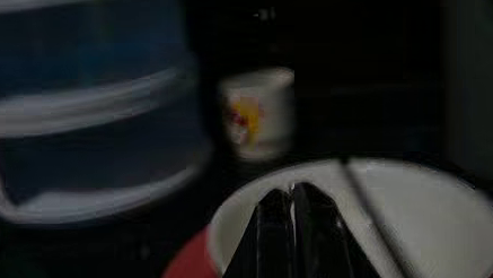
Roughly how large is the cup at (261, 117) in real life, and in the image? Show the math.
True span ≈ 10.4 cm
Endpoints: (255, 71), (268, 160)
Apparent span = √((268 - 255)² + (160 - 71)²) = 90 px
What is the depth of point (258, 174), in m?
0.474
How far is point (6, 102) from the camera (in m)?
0.398
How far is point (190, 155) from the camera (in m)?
0.487
